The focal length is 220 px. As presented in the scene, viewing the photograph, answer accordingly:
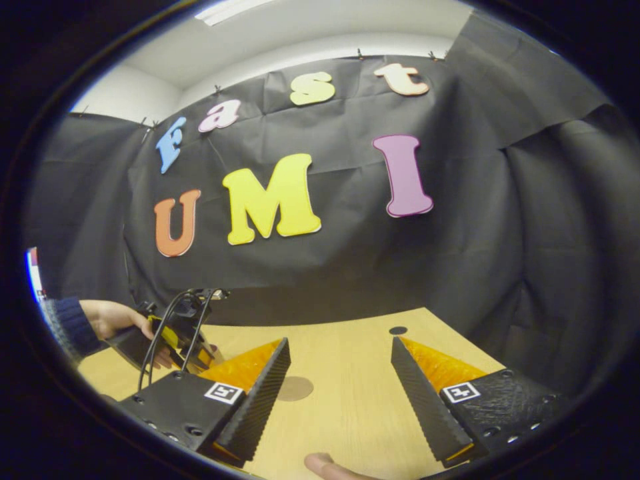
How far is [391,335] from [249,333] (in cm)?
50.2

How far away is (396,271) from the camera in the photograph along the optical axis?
0.665m

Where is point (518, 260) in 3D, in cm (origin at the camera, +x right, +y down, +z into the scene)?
(73.8, 8.1, 53.7)

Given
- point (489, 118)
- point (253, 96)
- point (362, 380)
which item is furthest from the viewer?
point (253, 96)

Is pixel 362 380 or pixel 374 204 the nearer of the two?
pixel 362 380

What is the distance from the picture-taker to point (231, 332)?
70.7cm

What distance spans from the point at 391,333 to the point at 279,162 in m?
0.763

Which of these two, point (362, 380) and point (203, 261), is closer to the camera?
point (362, 380)

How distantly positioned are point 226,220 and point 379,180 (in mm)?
596

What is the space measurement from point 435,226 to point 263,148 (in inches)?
28.73

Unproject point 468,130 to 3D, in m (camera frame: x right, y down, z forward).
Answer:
(0.554, -0.496, 0.570)

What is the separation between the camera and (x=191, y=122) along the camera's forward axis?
2.910ft

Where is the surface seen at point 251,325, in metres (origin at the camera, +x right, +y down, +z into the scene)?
(-0.284, 0.385, 0.765)

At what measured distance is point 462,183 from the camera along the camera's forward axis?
1.942 ft

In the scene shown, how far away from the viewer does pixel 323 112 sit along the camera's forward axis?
733 mm

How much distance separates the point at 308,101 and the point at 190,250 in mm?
887

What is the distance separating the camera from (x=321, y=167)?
2.317ft

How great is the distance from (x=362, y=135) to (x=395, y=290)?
0.636 metres

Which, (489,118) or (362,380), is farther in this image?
(489,118)

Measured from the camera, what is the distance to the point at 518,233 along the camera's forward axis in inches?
20.95

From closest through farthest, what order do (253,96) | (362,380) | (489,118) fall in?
(362,380)
(489,118)
(253,96)

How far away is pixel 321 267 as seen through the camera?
70.1cm

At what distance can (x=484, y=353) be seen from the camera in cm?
30.3
